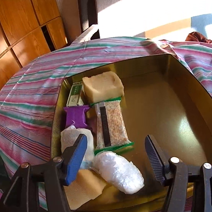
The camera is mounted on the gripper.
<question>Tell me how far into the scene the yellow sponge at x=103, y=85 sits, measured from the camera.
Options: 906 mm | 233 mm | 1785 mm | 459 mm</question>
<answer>233 mm</answer>
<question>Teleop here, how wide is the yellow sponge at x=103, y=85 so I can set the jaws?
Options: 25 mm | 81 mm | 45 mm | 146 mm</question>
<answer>81 mm</answer>
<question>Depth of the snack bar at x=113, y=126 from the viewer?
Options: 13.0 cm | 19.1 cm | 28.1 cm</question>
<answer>19.1 cm</answer>
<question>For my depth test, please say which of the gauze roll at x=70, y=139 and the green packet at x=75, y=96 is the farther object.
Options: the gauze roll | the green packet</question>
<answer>the green packet</answer>
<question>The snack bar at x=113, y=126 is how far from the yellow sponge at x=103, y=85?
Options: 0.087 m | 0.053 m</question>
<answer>0.087 m</answer>
